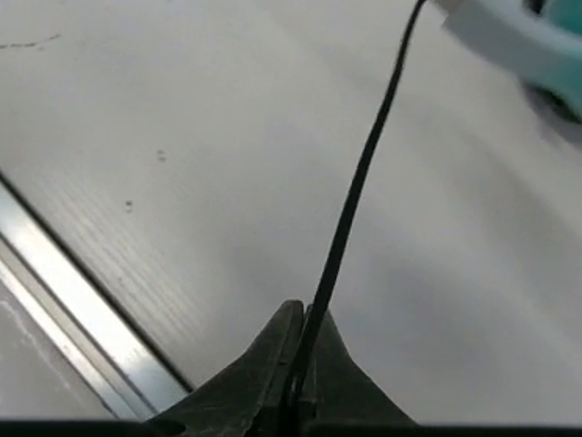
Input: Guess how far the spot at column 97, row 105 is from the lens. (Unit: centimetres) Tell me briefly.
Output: It's 42.4 cm away.
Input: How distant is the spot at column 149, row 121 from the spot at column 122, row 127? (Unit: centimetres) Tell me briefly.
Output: Around 1.8 cm, point to point.
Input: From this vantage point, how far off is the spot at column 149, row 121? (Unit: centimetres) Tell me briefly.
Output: 42.5 cm from the camera.
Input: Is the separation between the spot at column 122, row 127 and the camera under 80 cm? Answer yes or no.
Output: yes
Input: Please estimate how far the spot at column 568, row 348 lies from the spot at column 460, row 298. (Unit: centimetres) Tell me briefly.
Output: 8.2 cm
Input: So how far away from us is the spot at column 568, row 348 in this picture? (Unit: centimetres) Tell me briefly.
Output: Estimated at 40.4 cm.
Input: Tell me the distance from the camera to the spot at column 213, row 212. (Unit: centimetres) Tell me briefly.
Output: I'd estimate 40.6 cm.
